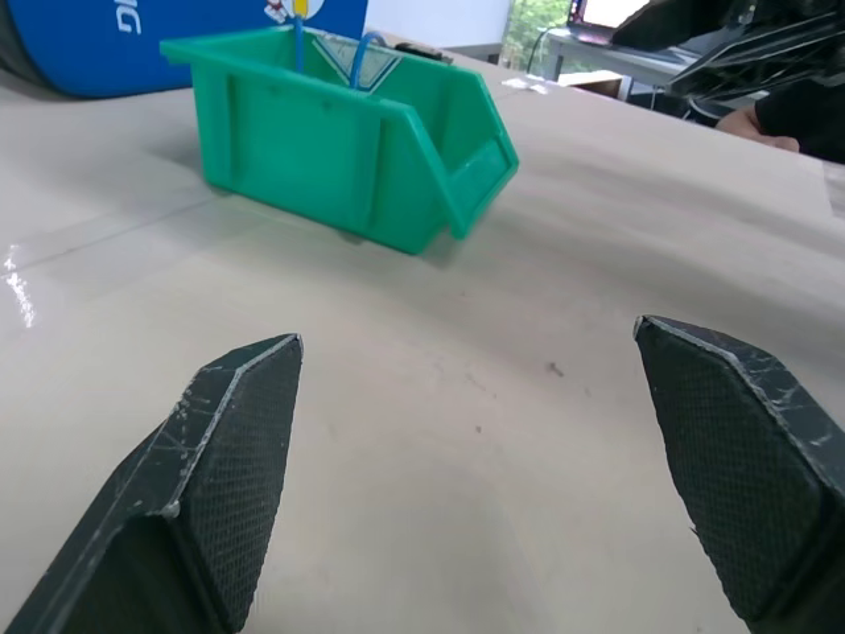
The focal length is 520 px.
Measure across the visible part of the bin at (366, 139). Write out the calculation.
True size ≈ 18.0 cm
Edge pixels: (194, 89), (506, 181)
Apparent size = √((506 - 194)² + (181 - 89)²) = 325 px
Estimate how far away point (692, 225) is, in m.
0.392
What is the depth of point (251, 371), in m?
0.075
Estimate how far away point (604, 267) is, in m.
0.308
